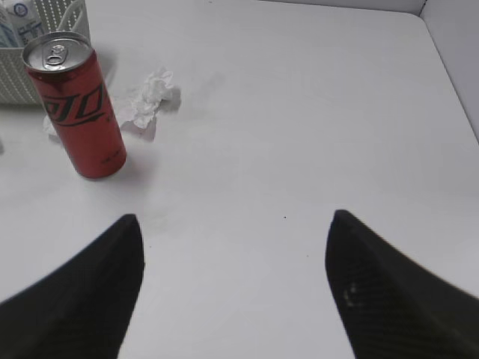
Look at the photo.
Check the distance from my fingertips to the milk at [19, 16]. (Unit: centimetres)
41.1
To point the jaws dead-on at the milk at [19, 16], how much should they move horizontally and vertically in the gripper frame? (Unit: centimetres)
22.9 left / 5.5 up
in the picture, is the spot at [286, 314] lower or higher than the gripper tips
lower
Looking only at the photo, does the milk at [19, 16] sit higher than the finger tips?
yes
